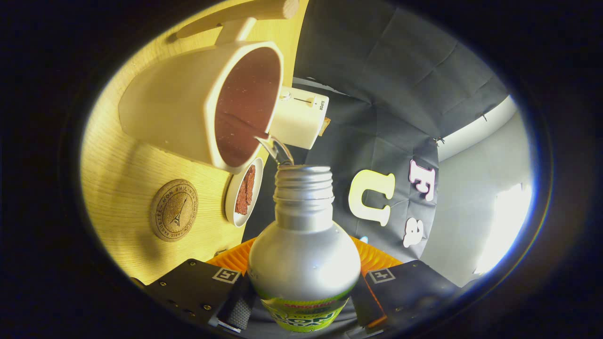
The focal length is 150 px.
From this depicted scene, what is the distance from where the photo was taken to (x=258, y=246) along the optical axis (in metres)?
0.080

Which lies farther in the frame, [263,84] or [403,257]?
[403,257]

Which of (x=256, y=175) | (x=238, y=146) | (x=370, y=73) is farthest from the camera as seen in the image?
(x=370, y=73)

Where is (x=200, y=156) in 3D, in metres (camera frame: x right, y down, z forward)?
(-0.043, -0.009, 0.053)

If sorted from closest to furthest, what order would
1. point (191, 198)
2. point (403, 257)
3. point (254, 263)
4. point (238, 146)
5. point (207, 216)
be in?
point (254, 263)
point (238, 146)
point (191, 198)
point (207, 216)
point (403, 257)

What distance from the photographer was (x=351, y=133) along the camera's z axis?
808mm

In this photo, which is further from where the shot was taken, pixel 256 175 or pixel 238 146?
pixel 256 175

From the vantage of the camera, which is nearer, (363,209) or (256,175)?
(256,175)

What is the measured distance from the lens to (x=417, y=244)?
78.6cm

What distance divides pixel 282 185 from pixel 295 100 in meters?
0.345

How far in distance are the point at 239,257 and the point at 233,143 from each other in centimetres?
9.1

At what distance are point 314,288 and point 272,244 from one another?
0.036m

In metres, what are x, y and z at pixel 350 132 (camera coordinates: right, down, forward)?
(0.252, -0.281, 0.807)

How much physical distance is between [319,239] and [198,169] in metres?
0.185

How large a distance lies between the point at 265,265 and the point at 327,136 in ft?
2.528

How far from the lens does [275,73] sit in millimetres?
91

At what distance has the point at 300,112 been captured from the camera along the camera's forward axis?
0.347 meters

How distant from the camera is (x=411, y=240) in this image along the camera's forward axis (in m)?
0.777

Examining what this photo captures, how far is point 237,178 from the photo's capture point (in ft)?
0.898

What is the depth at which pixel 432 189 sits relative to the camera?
2.959 feet

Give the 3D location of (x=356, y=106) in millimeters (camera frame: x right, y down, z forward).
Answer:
(333, -512, 863)

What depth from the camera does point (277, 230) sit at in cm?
8.0

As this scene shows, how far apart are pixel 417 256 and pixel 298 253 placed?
129.6 cm
